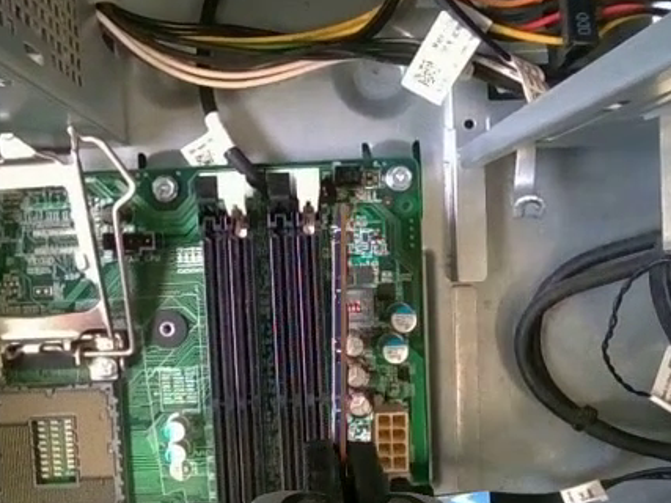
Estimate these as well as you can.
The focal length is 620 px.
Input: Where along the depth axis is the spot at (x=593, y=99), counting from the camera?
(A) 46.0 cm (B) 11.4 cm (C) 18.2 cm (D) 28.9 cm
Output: (B) 11.4 cm
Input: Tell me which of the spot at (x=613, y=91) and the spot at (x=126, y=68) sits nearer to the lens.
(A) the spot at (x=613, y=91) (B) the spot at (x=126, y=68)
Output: (A) the spot at (x=613, y=91)
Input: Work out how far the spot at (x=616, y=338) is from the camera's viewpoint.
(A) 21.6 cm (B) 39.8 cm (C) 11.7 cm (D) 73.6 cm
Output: (A) 21.6 cm
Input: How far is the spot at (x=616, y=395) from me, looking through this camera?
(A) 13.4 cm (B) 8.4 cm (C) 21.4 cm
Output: (C) 21.4 cm
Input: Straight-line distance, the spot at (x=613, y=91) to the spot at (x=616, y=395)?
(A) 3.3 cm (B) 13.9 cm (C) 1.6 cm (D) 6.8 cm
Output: (B) 13.9 cm
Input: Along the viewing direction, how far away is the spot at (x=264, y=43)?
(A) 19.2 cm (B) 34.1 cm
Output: (A) 19.2 cm
